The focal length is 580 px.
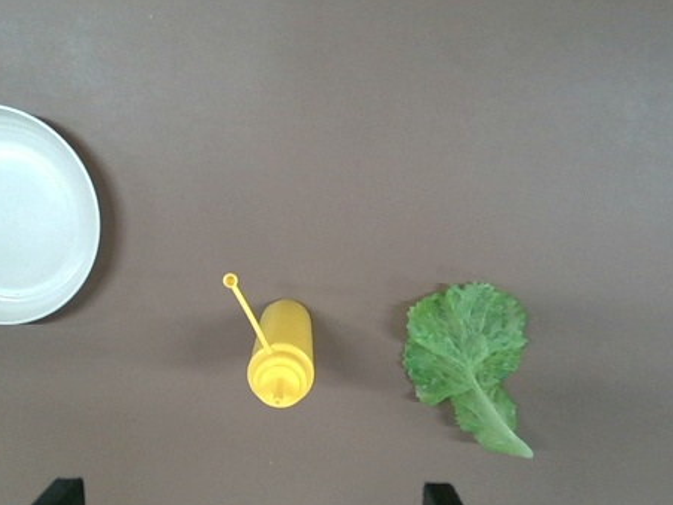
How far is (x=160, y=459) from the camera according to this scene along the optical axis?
0.563 meters

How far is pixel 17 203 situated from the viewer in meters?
0.514

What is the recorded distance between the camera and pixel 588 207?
53.2cm

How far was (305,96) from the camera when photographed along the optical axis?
1.680 feet

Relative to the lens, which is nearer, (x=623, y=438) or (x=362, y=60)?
(x=362, y=60)

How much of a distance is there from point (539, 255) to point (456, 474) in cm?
23.0

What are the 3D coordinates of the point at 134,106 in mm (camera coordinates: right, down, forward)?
(-180, -130, 510)

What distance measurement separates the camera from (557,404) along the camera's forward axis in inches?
22.09

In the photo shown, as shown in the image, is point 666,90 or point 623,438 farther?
point 623,438

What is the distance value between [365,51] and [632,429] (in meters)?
0.437

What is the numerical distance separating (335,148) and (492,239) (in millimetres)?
164

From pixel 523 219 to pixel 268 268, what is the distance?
23.5 centimetres

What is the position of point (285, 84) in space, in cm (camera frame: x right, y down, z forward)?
(-4.6, -14.6, 51.0)

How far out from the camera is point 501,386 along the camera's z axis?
1.824 ft

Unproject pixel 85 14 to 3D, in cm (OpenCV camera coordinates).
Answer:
(-21.9, -20.7, 49.7)

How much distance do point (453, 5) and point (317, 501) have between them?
48.1 centimetres

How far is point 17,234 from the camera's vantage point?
51.8 centimetres

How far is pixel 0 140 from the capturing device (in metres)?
0.501

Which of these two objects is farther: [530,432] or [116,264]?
[530,432]

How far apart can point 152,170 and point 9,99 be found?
0.470ft

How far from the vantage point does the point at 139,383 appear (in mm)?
550
